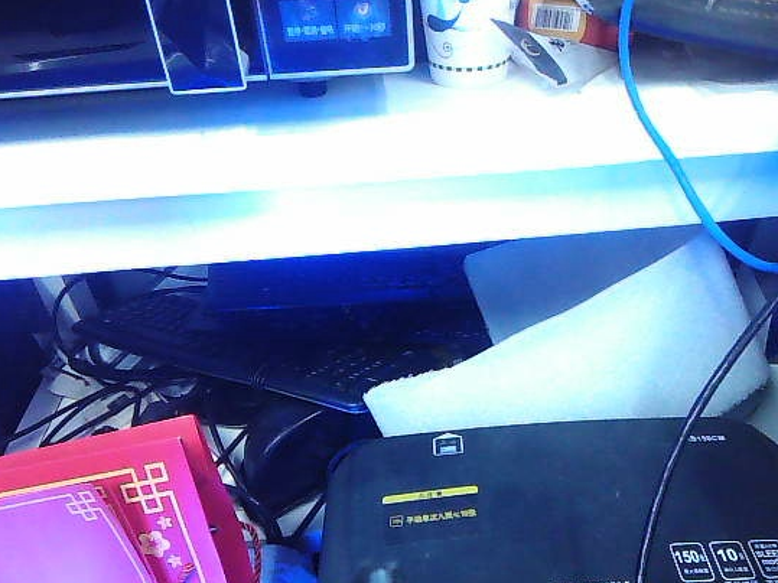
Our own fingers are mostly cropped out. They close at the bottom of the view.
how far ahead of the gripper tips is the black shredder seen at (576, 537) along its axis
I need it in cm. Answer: 22.1 centimeters forward.
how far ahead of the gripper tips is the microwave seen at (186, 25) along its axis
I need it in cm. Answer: 26.8 centimeters forward.
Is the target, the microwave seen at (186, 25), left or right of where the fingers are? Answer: Left, no doubt.
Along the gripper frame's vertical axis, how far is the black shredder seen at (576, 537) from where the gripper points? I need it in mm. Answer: Go 253 millimeters down.
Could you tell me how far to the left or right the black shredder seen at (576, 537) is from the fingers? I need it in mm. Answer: Best guess: 91 millimeters right.
